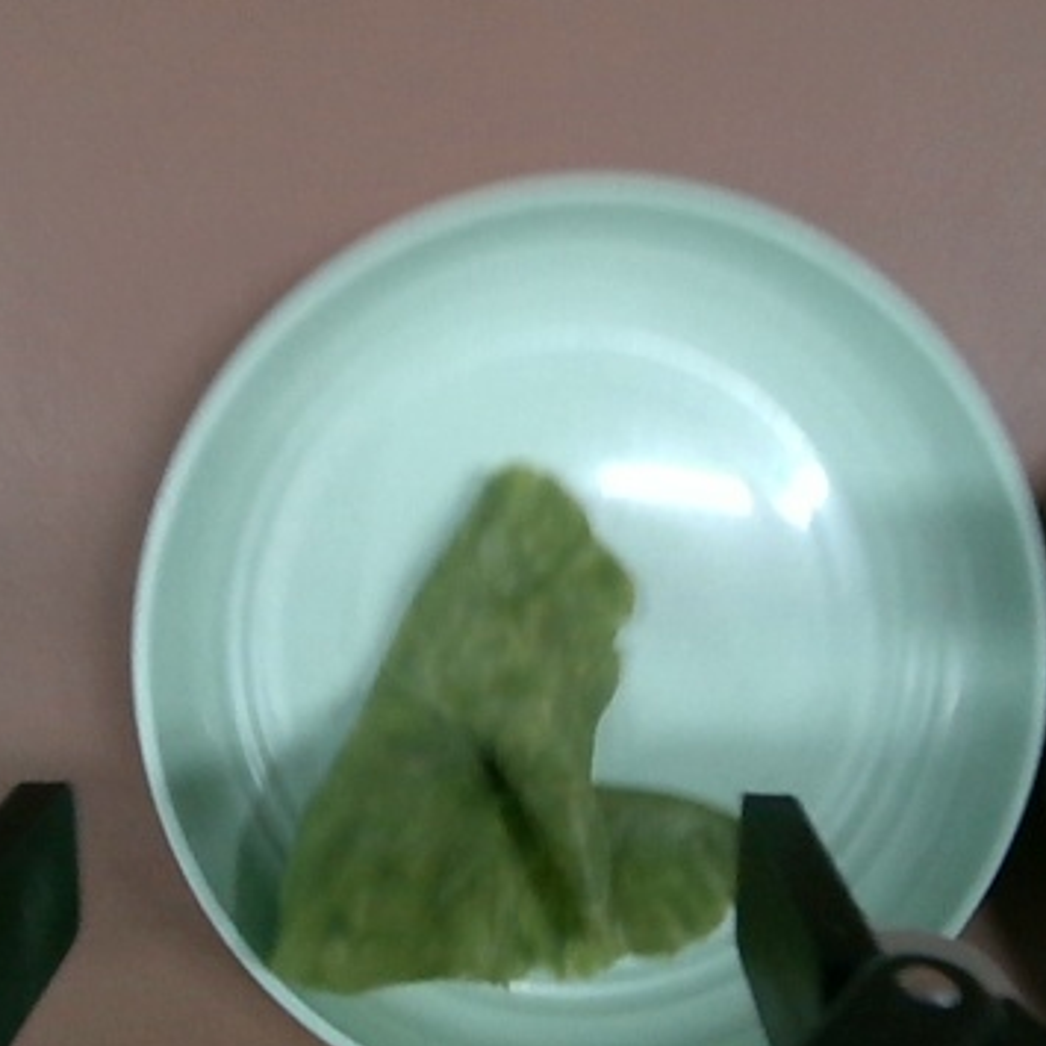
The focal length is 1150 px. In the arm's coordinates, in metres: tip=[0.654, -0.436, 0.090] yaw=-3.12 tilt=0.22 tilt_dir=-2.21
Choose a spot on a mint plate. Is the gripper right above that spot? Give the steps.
Mint plate: at (873, 390)
Spot straight below the gripper: (385, 749)
Gap right in the image ≈ 0.112 m
Gap up in the image ≈ 0.074 m
Image right, in the arm's axes = (cos(yaw), sin(yaw)) = (cos(-3.12), sin(-3.12)) = (-1.000, -0.022)
Image up, in the arm's axes = (-sin(yaw), cos(yaw)) = (0.022, -1.000)
Move = gap right × image right + gap up × image up = 0.112 × (-1.000, -0.022) + 0.074 × (0.022, -1.000) = (-0.110, -0.076) m
New position = tip + move = (0.654, -0.436) + (-0.110, -0.076) = (0.544, -0.512) m
Distance to move = √((-0.110)² + (-0.076)²) = 0.134 m
Lined up (within 0.02 m)? 0.134 ≥ 0.02, so no
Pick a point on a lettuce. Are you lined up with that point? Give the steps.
Lettuce: at (487, 802)
Spot straight below the gripper: (385, 749)
Gap right in the image ≈ 0.021 m
Gap up in the image ≈ -0.012 m
Image right, in the arm's axes = (cos(yaw), sin(yaw)) = (cos(-3.12), sin(-3.12)) = (-1.000, -0.022)
Image up, in the arm's axes = (-sin(yaw), cos(yaw)) = (0.022, -1.000)
Move = gap right × image right + gap up × image up = 0.021 × (-1.000, -0.022) + (-0.012) × (0.022, -1.000) = (-0.021, 0.012) m
New position = tip + move = (0.654, -0.436) + (-0.021, 0.012) = (0.633, -0.424) m
Distance to move = √((-0.021)² + 0.012²) = 0.024 m
Lined up (within 0.02 m)? 0.024 ≥ 0.02, so no
